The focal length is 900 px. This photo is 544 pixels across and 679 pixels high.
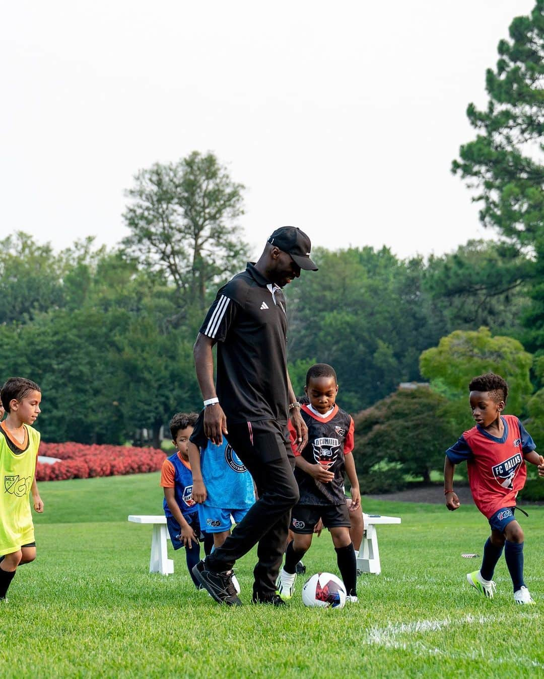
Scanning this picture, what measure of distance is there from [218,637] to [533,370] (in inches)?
1163

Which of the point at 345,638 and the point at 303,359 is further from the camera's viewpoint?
the point at 303,359

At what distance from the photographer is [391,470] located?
29484 millimetres

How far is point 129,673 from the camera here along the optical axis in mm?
3773

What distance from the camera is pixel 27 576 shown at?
29.0 feet

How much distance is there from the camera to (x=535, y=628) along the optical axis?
477 centimetres

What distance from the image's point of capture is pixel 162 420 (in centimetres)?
5459

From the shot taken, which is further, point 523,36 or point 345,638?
point 523,36

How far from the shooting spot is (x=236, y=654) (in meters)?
4.12

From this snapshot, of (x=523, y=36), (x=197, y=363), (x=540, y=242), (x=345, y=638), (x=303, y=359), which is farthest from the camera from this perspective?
(x=303, y=359)

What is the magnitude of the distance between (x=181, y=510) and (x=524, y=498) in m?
19.5

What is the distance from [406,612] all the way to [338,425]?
1568 mm

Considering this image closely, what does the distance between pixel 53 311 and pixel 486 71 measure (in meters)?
47.3

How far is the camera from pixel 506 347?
90.7 ft

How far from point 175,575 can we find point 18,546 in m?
3.28

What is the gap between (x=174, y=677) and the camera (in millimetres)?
3732

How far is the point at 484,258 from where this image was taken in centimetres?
4775

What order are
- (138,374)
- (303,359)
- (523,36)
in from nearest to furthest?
(523,36)
(138,374)
(303,359)

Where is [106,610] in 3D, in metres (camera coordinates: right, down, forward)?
(-1.03, 1.69, 5.60)

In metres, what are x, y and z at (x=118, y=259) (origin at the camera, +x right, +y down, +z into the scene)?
(-10.24, -5.36, 60.00)

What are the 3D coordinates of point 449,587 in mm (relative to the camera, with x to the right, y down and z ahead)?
(1440, 2016, 7293)

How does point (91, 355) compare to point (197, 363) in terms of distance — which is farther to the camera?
point (91, 355)

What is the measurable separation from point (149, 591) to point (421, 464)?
23.1 metres
